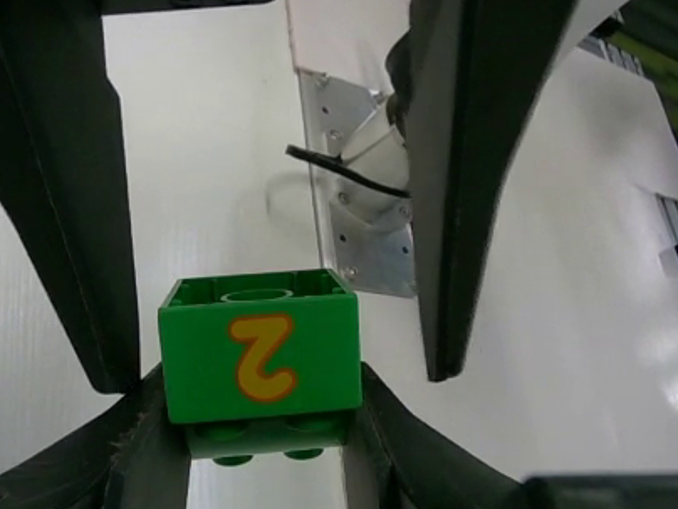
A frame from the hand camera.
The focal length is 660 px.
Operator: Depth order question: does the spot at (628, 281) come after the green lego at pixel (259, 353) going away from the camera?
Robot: yes
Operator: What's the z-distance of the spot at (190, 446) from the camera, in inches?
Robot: 4.4 in
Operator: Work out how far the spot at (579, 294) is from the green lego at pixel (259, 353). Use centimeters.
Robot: 59.8 cm
